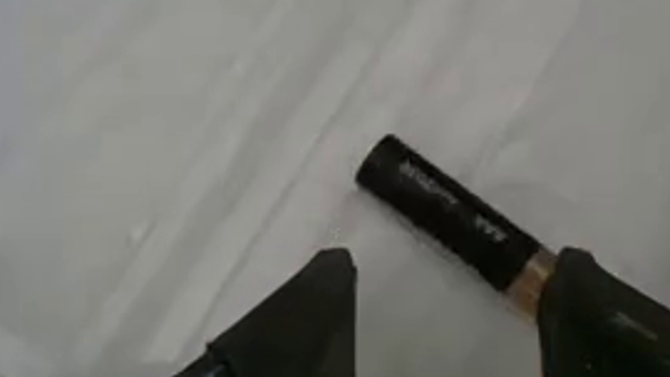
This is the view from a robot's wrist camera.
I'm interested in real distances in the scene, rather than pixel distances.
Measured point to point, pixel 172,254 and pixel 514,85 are 64 millimetres apart.
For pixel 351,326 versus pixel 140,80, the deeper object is pixel 140,80.
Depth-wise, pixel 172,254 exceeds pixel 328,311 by 51 millimetres.
